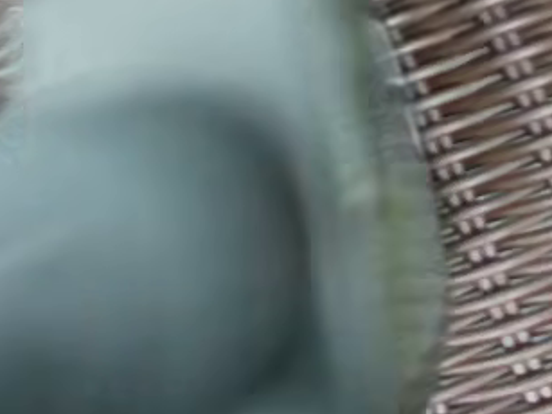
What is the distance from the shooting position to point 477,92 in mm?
216

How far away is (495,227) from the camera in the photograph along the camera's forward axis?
21.8cm

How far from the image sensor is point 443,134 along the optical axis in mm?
217

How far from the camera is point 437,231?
217mm

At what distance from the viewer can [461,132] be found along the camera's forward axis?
0.217 m

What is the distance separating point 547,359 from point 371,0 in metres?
0.079

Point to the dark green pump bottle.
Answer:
(166, 279)

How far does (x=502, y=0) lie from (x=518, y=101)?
2.0 centimetres

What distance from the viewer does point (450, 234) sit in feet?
0.721

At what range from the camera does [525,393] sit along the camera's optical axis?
221mm

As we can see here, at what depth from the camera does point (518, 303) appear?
220mm

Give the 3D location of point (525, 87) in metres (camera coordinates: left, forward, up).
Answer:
(-0.049, 0.214, 0.024)

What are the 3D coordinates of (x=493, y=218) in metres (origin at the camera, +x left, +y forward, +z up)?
(-0.043, 0.219, -0.002)
